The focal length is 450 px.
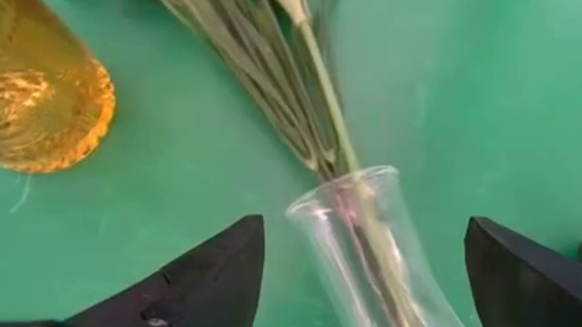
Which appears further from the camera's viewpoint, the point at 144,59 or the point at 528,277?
the point at 144,59

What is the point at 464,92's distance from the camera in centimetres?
21.0

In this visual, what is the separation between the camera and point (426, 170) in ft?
0.657

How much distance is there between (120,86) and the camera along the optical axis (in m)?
0.226

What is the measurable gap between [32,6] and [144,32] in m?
0.082

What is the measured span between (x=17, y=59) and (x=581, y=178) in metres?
0.225

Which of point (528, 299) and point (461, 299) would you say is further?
point (461, 299)

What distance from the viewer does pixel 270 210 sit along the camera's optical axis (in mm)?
201

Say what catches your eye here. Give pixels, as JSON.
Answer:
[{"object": "clear glass vase", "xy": [384, 287]}]

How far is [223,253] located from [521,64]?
0.620ft

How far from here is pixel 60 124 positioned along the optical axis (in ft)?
0.576

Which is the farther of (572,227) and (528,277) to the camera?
(572,227)

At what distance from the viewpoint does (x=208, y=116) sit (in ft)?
0.713

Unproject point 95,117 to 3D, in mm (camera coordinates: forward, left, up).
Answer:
(191, 80, 19)

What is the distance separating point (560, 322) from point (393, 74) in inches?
6.34

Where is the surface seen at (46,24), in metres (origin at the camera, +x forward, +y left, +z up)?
(0.159, 0.083, 0.048)

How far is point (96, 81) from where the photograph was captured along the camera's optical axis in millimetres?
192

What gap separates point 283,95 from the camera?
196 mm
